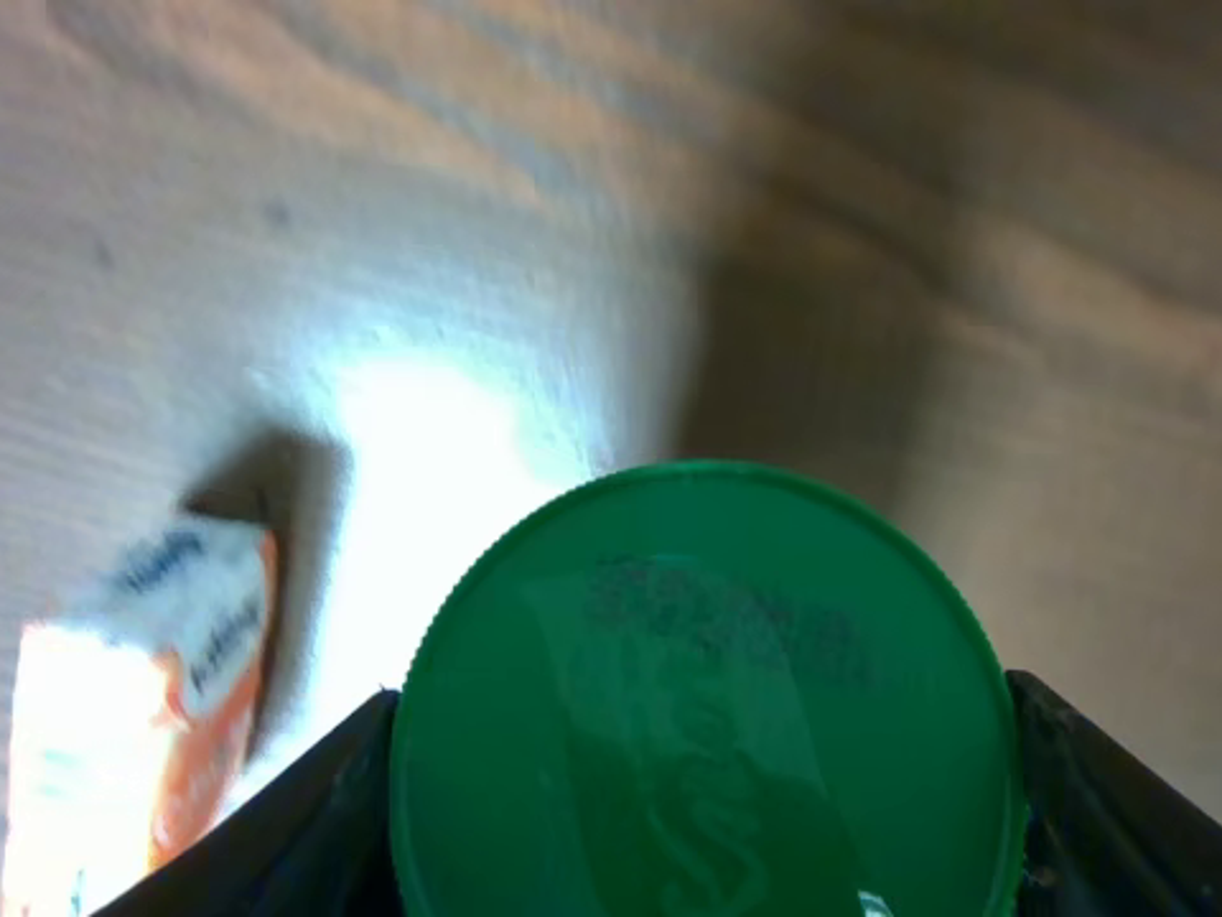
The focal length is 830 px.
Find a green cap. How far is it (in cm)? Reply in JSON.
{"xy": [706, 724], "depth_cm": 7.8}
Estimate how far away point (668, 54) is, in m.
0.158
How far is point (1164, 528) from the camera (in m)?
0.192
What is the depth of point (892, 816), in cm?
7.7
